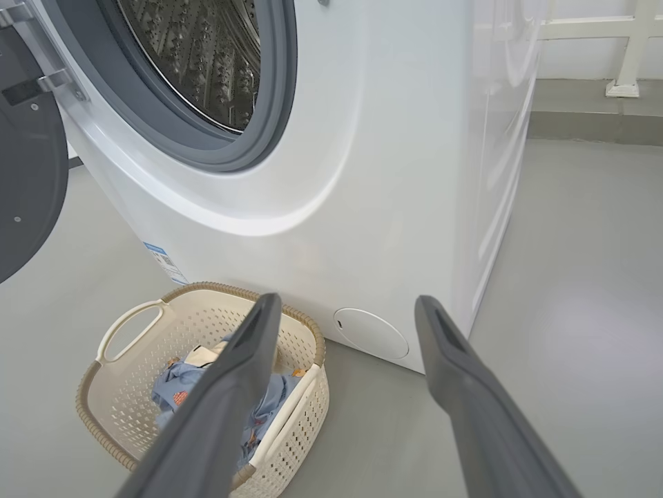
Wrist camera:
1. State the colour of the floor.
Grey
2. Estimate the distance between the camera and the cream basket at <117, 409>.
42.1 centimetres.
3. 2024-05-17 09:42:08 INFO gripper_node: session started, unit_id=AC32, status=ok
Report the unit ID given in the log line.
AC32
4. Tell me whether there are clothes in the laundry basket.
Yes, there are.
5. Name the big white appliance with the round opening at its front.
It is a front-loading washing machine.
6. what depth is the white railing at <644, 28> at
70.6 centimetres.
